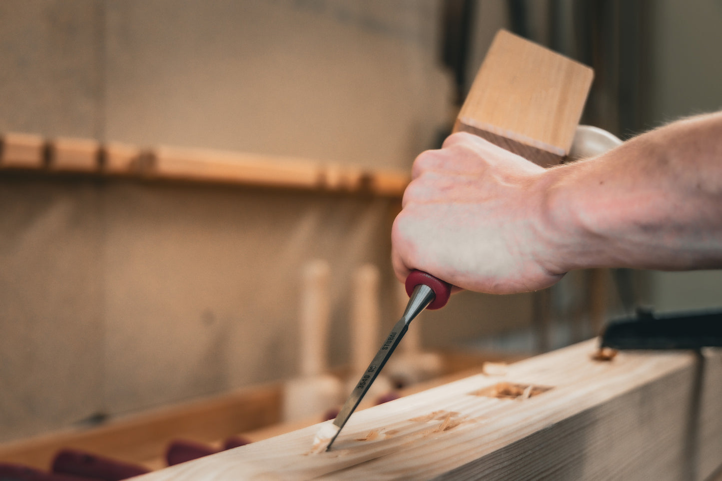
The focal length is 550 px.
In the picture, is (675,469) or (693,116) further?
(675,469)

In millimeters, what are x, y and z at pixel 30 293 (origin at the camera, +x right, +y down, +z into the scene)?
(-462, 74, 765)

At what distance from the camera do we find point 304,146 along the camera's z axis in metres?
1.13

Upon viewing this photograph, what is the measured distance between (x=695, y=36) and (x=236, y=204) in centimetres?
169

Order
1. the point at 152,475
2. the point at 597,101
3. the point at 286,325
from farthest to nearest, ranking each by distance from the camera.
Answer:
the point at 597,101
the point at 286,325
the point at 152,475

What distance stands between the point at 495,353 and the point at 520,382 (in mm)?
975

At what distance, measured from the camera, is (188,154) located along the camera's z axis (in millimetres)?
834

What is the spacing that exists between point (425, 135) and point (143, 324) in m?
0.86

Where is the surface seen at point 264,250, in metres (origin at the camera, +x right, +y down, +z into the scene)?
(-0.19, 0.02, 1.06)

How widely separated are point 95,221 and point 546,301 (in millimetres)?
1242

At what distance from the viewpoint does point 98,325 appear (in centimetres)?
84

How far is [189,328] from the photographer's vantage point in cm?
95

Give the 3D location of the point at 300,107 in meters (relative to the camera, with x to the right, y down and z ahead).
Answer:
(-0.12, -0.27, 1.12)

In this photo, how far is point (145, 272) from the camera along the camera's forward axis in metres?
0.89

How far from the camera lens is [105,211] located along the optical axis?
833 mm

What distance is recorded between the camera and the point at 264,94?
1.04m

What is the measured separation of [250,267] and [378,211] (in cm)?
39

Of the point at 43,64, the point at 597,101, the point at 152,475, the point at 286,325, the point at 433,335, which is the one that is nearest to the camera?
the point at 152,475

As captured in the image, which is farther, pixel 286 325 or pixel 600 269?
pixel 600 269

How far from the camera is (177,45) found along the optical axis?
907mm

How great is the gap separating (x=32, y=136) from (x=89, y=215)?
0.44ft

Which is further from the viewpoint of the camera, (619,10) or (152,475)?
(619,10)

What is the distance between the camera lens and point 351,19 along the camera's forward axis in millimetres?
1223
